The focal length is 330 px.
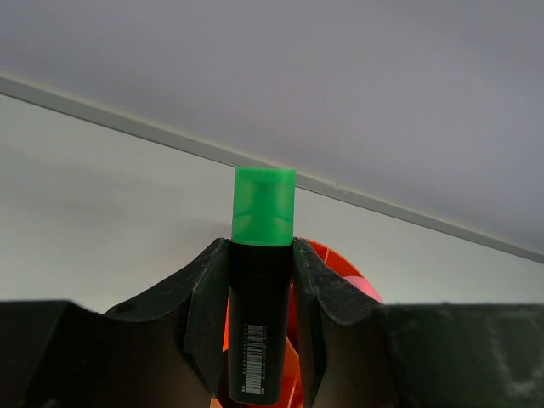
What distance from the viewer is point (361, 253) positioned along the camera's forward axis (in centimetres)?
42.1

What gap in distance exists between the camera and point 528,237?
0.587 metres

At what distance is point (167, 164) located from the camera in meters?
0.374

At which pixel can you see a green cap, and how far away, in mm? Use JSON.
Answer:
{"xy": [264, 206], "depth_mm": 133}

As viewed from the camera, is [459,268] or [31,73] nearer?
[31,73]

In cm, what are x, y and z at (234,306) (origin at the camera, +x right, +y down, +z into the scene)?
(-1.7, 4.1, 13.8)

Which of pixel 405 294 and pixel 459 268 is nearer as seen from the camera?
pixel 405 294

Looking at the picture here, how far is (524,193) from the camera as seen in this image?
0.496 m

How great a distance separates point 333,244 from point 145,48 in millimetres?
301

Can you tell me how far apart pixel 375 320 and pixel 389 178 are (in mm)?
478

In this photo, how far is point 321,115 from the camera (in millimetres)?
400

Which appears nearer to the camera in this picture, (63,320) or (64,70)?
(63,320)

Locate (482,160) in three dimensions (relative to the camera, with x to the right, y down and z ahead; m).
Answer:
(0.282, -0.066, 0.446)

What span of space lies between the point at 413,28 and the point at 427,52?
1.29 inches

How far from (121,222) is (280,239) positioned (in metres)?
0.234

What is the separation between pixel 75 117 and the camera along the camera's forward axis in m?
0.359

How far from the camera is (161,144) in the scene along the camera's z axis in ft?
1.315

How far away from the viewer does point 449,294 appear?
445 millimetres
